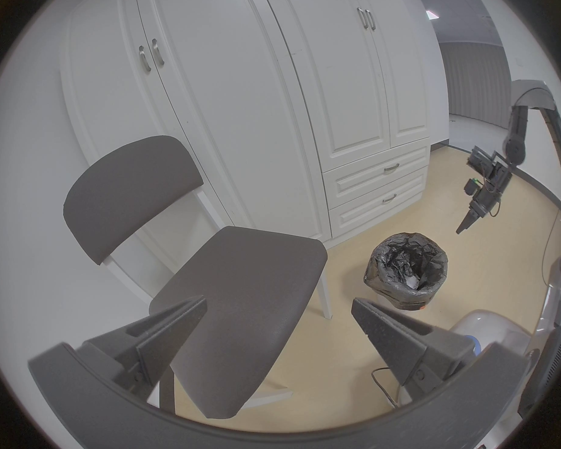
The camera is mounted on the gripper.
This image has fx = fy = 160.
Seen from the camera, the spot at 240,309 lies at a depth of 26.0 cm.
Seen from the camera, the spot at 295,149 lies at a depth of 52.2 cm.
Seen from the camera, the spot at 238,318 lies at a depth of 24.5 cm.
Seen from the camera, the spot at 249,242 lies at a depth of 41.2 cm.
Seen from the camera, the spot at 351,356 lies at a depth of 43.1 cm.
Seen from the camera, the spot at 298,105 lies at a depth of 44.2 cm.
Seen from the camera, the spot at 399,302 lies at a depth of 37.7 cm.
